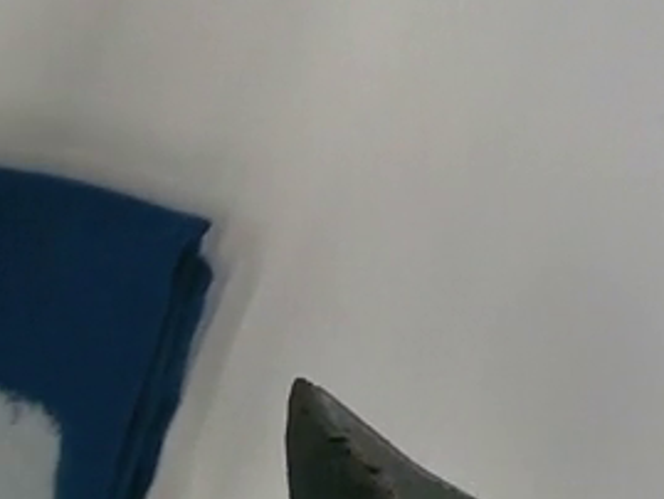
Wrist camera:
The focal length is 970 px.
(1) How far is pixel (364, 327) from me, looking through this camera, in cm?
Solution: 31.0 cm, roughly.
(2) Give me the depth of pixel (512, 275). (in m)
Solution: It's 0.318 m away.
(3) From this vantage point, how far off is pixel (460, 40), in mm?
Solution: Roughly 330 mm.
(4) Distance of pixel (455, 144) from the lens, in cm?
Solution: It's 32.4 cm away.
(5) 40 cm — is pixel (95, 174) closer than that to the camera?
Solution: yes
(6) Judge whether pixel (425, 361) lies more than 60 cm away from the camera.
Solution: no
